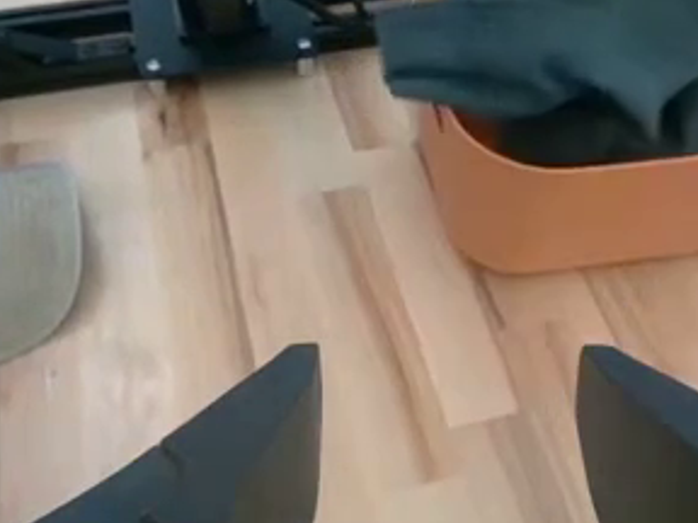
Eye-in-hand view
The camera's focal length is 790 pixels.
The point at (376,328): how much farther than the point at (594,400)? I need it in mm. Return JSON.
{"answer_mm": 361}
The point at (13,78): how much farther than the point at (631,90)? I need it in mm. Return JSON.
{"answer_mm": 165}
The point at (357,153): how much farther than the point at (69,269)? I need it in mm. Return JSON.
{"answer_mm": 92}
